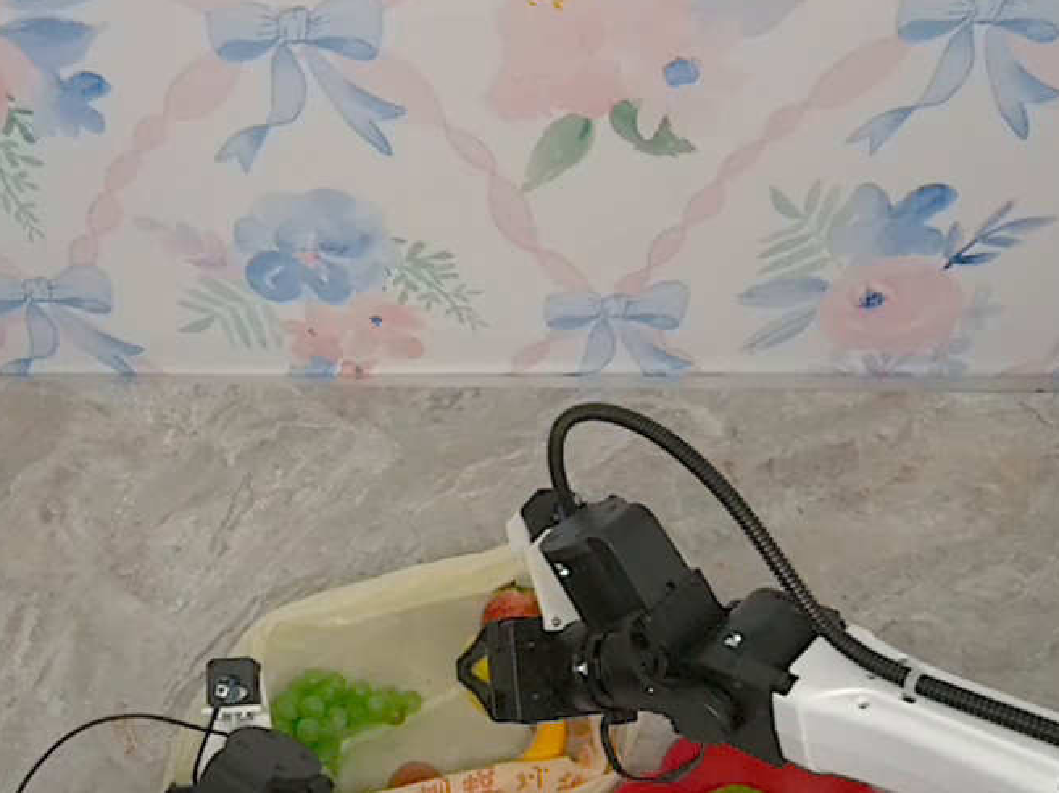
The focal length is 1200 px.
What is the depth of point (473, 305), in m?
1.20
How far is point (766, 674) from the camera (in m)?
0.60
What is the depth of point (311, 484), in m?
1.15
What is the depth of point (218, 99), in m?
1.02
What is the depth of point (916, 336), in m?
1.23
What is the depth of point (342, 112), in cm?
103.6
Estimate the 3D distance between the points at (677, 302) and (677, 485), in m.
0.19
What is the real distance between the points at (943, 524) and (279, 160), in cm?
69.4
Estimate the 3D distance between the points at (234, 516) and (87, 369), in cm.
27.1
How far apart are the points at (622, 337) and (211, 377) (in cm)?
42.5
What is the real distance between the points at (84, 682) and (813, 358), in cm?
78.8
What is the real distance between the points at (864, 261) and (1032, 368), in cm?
25.8
